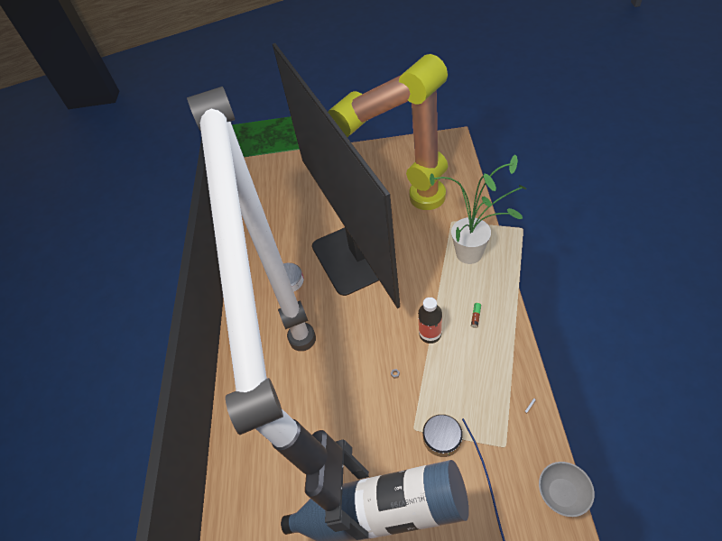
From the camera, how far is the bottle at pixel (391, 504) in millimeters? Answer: ~798 mm
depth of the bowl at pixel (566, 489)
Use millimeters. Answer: ~1068 mm
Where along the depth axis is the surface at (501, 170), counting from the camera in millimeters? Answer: ~2656 mm
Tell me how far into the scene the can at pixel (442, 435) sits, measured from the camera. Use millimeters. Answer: ~1127 mm
